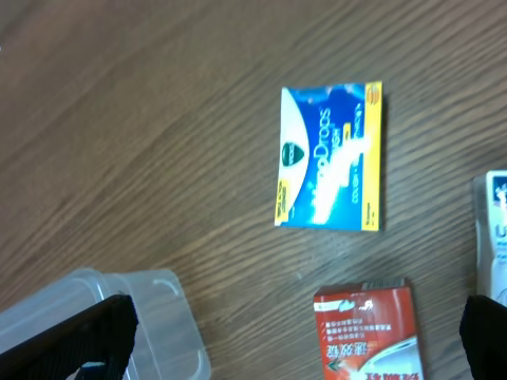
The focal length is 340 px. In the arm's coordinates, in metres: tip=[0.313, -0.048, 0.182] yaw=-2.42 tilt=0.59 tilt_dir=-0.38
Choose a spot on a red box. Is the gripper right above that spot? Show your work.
Red box: pixel (365, 322)
Spot straight below the gripper: (363, 252)
Offset right in the image ≈ 0.005 m
Offset up in the image ≈ -0.046 m
Image right, in the arm's axes = (cos(yaw), sin(yaw)) = (cos(-2.42), sin(-2.42)) = (-0.751, -0.661)
Image up, in the arm's axes = (-sin(yaw), cos(yaw)) = (0.661, -0.751)
Move = offset right × image right + offset up × image up = 0.005 × (-0.751, -0.661) + (-0.046) × (0.661, -0.751) = (-0.034, 0.031) m
New position = tip + move = (0.313, -0.048) + (-0.034, 0.031) = (0.279, -0.017) m
Length of the move = √((-0.034)² + 0.031²) = 0.046 m
Lined up (within 0.02 m)? 0.046 ≥ 0.02, so no
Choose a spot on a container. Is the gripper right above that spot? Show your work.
Container: pixel (168, 357)
Spot straight below the gripper: (363, 252)
Offset right in the image ≈ -0.142 m
Offset up in the image ≈ -0.079 m
Image right, in the arm's axes = (cos(yaw), sin(yaw)) = (cos(-2.42), sin(-2.42)) = (-0.751, -0.661)
Image up, in the arm's axes = (-sin(yaw), cos(yaw)) = (0.661, -0.751)
Move = offset right × image right + offset up × image up = -0.142 × (-0.751, -0.661) + (-0.079) × (0.661, -0.751) = (0.054, 0.153) m
New position = tip + move = (0.313, -0.048) + (0.054, 0.153) = (0.367, 0.105) m
Length of the move = √(0.054² + 0.153²) = 0.162 m
Lined up (within 0.02 m)? 0.162 ≥ 0.02, so no
